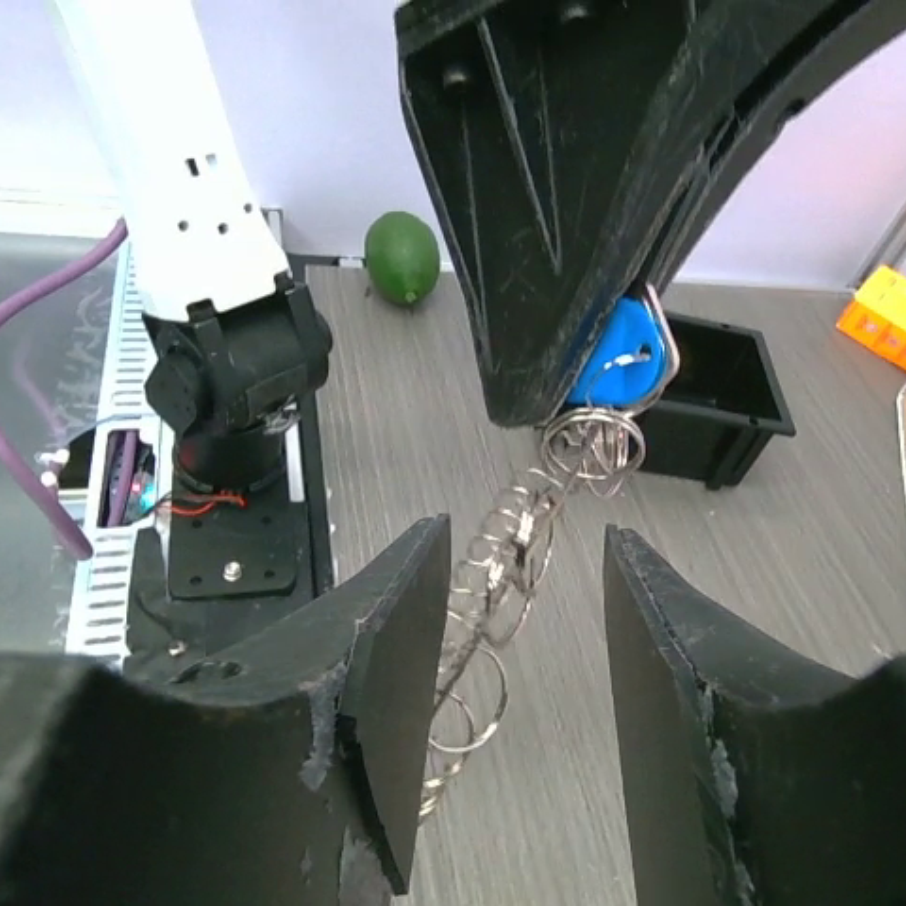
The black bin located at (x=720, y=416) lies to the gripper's right.
